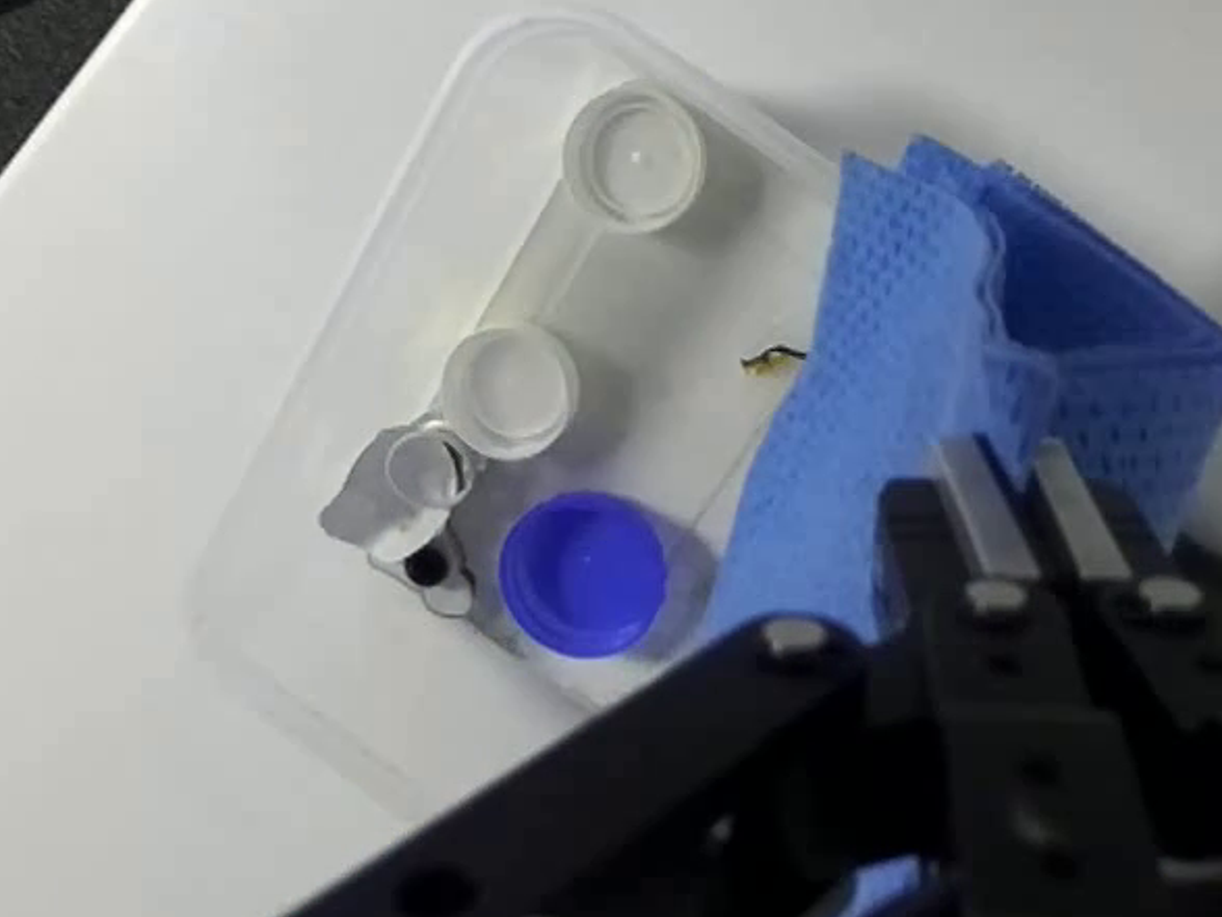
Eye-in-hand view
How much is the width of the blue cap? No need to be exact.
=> 4 cm
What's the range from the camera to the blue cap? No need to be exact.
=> 36 cm
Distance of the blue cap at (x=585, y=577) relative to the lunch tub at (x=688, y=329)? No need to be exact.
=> 7 cm
